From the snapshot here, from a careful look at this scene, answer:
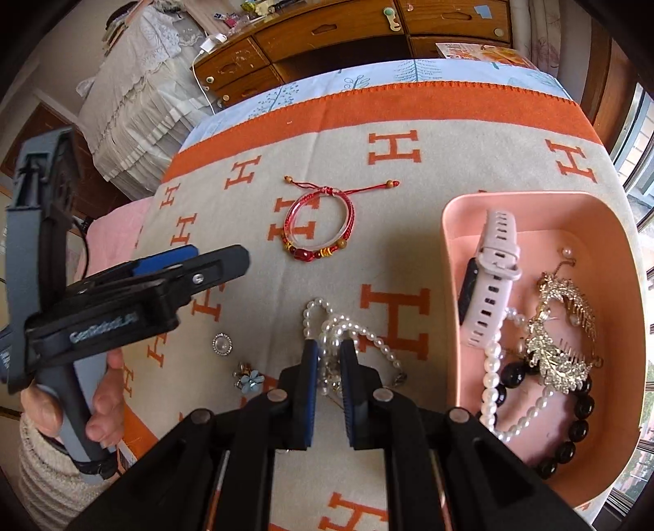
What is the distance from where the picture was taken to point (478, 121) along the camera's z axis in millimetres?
164

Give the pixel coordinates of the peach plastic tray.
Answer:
(449, 228)

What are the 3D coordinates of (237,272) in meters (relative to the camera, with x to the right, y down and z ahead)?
(-0.052, -0.005, 0.137)

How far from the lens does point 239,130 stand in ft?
0.989

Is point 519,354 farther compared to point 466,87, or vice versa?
point 466,87

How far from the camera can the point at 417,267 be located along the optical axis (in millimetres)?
155

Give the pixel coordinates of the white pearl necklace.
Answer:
(339, 331)

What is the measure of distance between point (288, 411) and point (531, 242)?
17.1 cm

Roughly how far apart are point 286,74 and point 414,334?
1.035 metres

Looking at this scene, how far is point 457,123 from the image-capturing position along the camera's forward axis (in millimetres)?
172

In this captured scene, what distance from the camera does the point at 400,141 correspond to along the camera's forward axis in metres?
0.188

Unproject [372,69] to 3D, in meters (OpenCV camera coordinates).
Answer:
(0.061, -0.289, 0.245)

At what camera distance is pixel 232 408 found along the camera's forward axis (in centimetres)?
17.7

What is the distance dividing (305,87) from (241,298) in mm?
311

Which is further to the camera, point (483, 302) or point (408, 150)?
point (408, 150)

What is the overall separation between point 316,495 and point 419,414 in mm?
138

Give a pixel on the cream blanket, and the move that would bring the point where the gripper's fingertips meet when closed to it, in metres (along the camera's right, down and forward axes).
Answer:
(469,159), offset (0.112, -0.134, 0.030)

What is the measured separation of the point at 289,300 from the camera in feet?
0.605

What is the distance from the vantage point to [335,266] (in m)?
0.178

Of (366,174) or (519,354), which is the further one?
(366,174)
